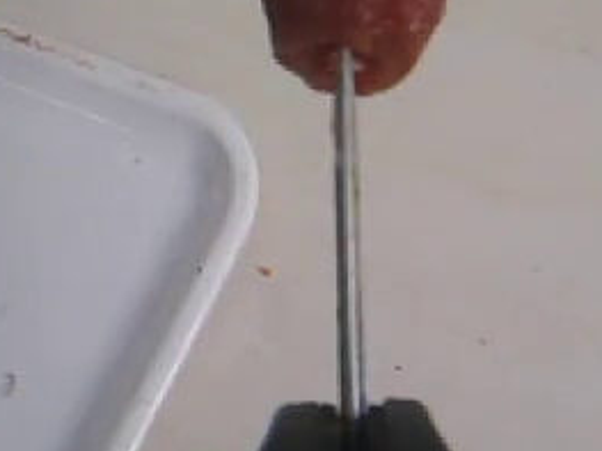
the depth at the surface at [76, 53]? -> 313 millimeters
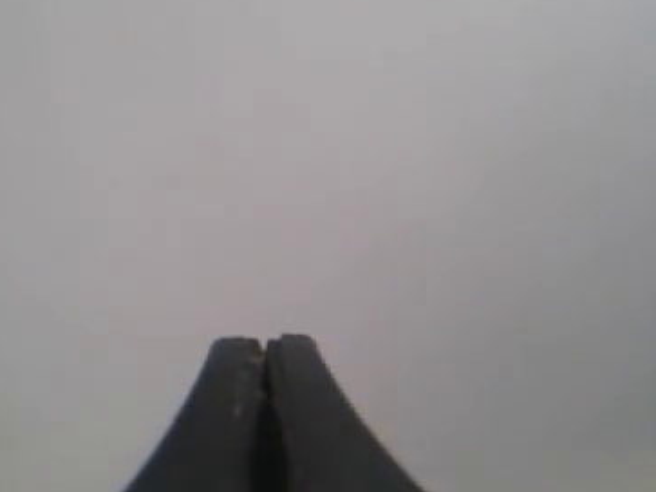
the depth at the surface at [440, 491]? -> 737 millimeters
